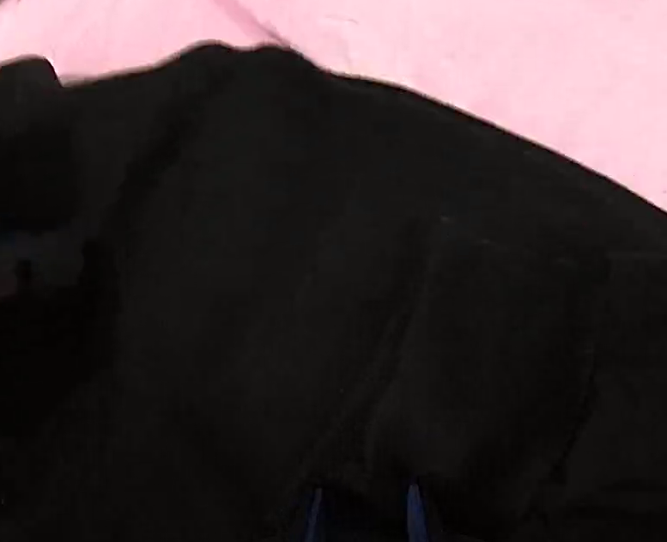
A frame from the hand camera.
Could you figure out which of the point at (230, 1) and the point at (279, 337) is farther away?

point at (230, 1)

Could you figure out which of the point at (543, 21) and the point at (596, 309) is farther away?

point at (543, 21)

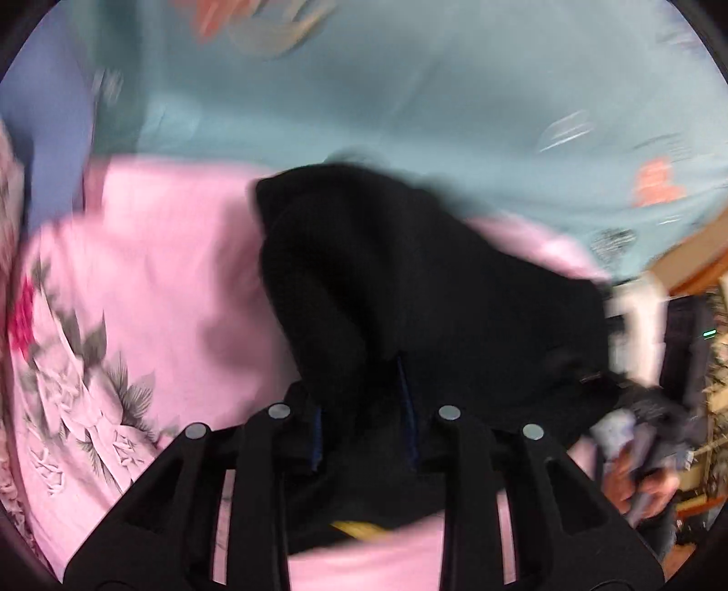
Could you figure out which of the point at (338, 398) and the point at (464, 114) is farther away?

point at (464, 114)

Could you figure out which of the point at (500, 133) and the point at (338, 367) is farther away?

point at (500, 133)

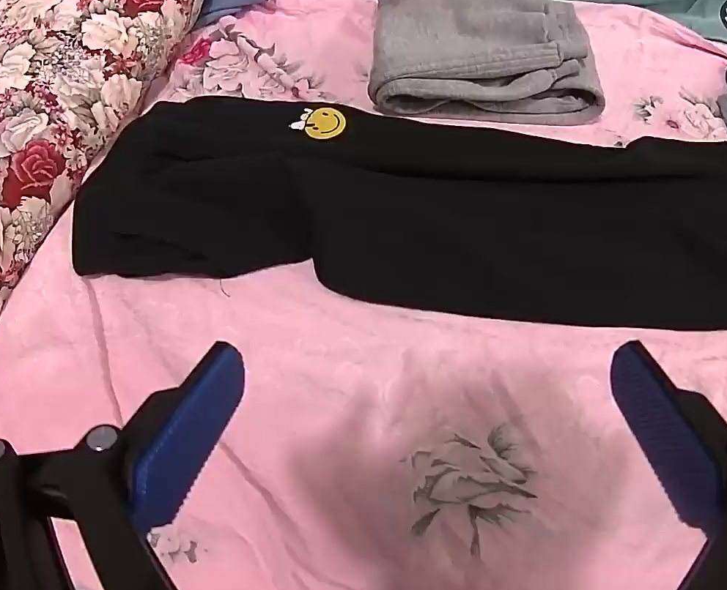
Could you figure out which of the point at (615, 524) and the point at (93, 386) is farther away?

point at (93, 386)

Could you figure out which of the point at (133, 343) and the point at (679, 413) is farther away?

point at (133, 343)

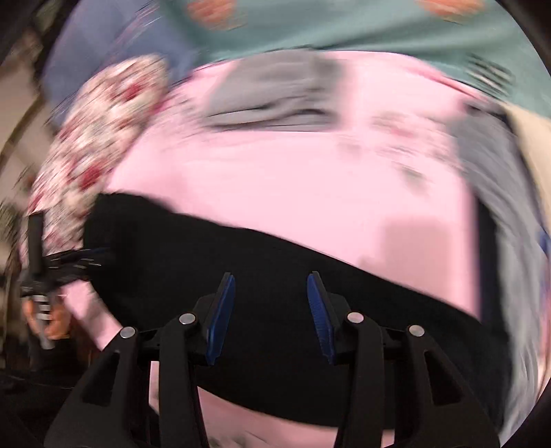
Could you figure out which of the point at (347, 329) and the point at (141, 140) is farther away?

point at (141, 140)

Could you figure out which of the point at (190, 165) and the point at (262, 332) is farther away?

point at (190, 165)

